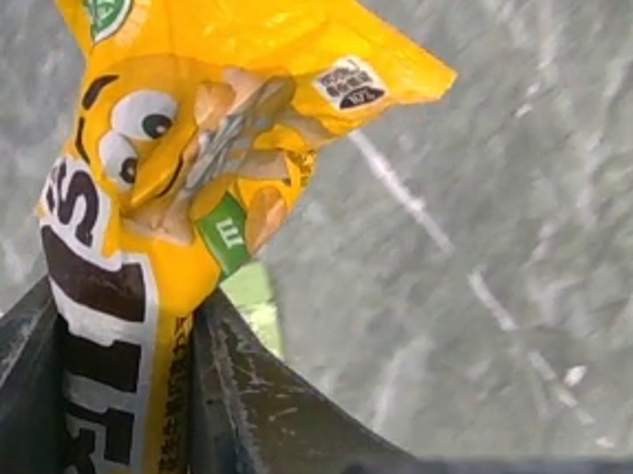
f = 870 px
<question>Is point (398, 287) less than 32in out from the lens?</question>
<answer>Yes</answer>
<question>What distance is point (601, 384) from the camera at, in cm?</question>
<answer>41.3</answer>
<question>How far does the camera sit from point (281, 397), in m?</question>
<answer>0.094</answer>
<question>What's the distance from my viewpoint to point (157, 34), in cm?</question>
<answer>10.9</answer>
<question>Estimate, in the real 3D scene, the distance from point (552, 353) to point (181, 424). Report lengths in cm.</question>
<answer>31.0</answer>
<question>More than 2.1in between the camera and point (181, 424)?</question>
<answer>Yes</answer>
